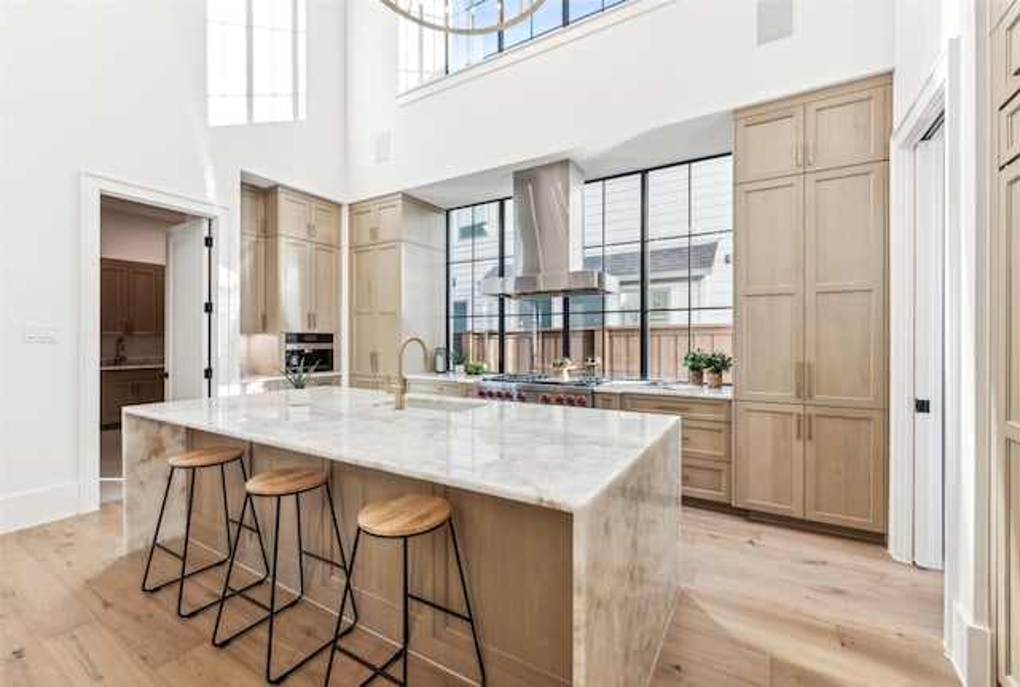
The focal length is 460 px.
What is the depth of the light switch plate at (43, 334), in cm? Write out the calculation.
Edge pixels: (22, 333), (60, 333)
True span ≈ 26.1 cm
Apparent span = 60 - 22 = 38 px
Depth = focal length * true span / apparent span = 460 * 26.1 / 38 = 315.9 cm
